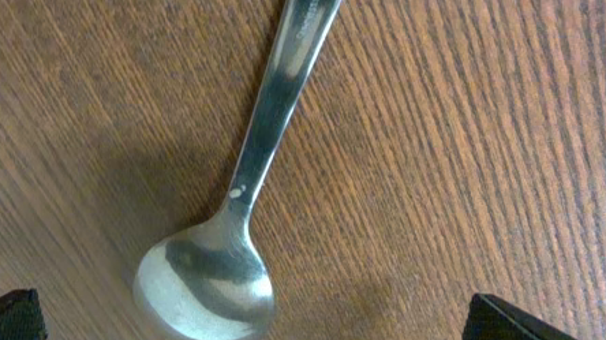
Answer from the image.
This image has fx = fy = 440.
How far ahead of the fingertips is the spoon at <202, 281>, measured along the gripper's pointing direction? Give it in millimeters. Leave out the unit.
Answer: 37
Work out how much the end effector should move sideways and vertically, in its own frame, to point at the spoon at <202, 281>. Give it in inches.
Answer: left: 0.6; down: 0.9
